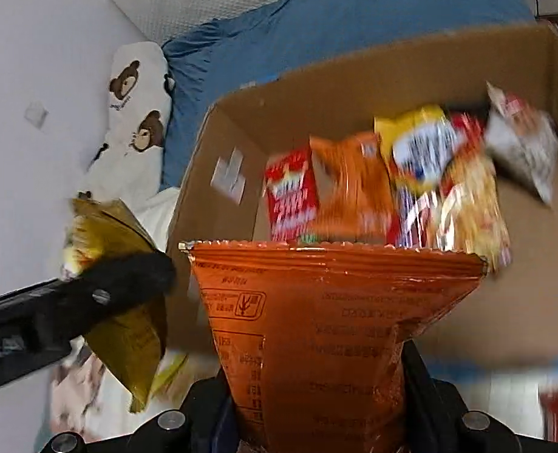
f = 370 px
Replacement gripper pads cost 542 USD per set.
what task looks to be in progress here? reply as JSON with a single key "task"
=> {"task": "moving snack bags into or out of a cardboard box"}
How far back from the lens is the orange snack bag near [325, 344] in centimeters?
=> 8.2
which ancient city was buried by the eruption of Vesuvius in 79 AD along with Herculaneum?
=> Pompeii
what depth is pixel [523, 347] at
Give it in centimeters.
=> 24.0
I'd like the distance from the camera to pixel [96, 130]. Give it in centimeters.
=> 124.0
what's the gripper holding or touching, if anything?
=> It appears to be holding a shiny orange packet.
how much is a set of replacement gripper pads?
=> 542 USD
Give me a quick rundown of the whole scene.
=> An open cardboard box with several colorful snack packages inside sits on what looks like a bed or other soft surface. A shiny orange packet is up close in front of the camera, and a gold-yellow one is at the left near a dark cylindrical part. Behind the box there's blue fabric and a white cloth with brown bear faces on it.
